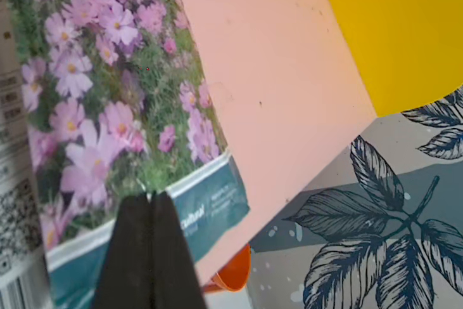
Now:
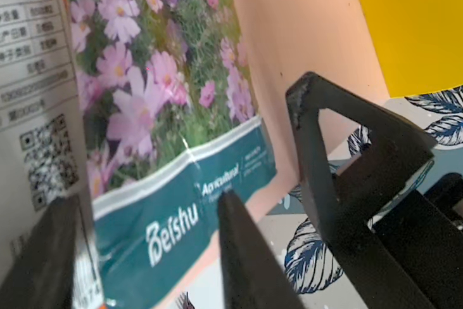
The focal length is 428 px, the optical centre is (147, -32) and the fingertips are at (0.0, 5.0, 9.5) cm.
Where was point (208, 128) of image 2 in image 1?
[168, 171]
